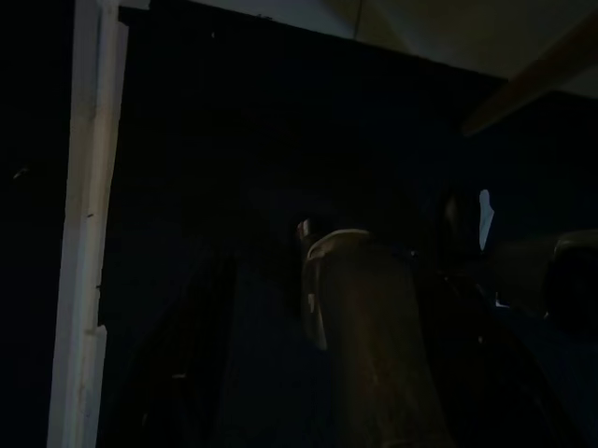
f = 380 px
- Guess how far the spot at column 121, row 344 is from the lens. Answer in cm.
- 60.3 cm
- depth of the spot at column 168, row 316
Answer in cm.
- 7.5 cm
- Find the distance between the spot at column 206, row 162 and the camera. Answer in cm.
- 58.6 cm
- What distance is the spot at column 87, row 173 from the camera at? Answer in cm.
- 56.2 cm
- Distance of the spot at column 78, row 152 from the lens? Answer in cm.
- 55.6 cm
